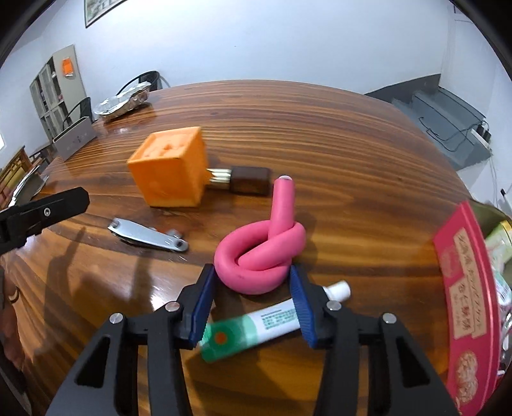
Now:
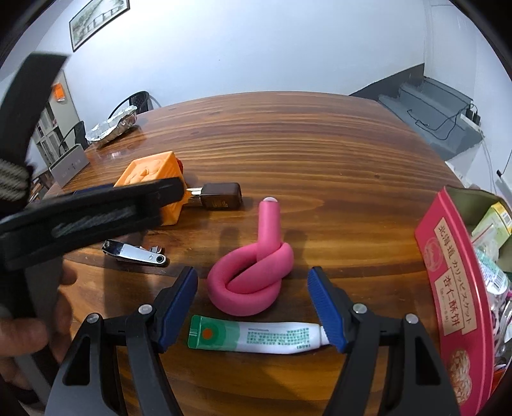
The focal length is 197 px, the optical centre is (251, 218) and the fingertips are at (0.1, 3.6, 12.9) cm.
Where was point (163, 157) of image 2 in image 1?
[189, 132]
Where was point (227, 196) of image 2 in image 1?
[260, 181]
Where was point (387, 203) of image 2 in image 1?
[409, 207]
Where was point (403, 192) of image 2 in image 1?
[425, 198]
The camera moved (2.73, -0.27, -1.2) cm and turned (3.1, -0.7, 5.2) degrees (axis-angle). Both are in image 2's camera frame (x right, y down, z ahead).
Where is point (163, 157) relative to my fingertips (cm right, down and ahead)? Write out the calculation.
Match in image 1: (189, 132)
Lens distortion: too large to triangulate
Depth ≈ 17.2 cm
Right of the camera ≈ -8.6 cm
Down from the camera ≈ -6.0 cm
From the fingertips = (right, down, depth) − fingertips = (-8.6, -6.0, 17.2) − (0.1, 3.6, 12.9) = (-8.7, -9.6, 4.3) cm
If I closed now, would that point be between the fingertips? no
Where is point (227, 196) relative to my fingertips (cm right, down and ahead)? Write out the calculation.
Match in image 1: (260, 181)
Lens distortion: small
With the camera's turn undone = (260, 181) rotated by (-3.1, 0.7, -5.2) degrees = (259, 191)
Parallax in x = 259 − 227 = 32 px
Pixels from centre = 259 − 251 = 8 px
Depth = (focal length × move right − pixels from centre × move ahead) ÷ parallax = (197 × 2.73 − 8 × (-1.2)) ÷ 32 = (537.81 − (-9.6)) ÷ 32 = 547.41 ÷ 32 = 17.1 cm
Right of the camera = (x − centre x) × depth ÷ focal length = (227 − 251) × 17.1 ÷ 197 = -2.1 cm
Down from the camera = (y − centre y) × depth ÷ focal length = (196 − 218) × 17.1 ÷ 197 = -1.9 cm
From the fingertips = (right, down, depth) − fingertips = (-2.1, -1.9, 17.1) − (0.1, 3.6, 12.9) = (-2.2, -5.5, 4.2) cm
If I closed now, would that point be between the fingertips? no
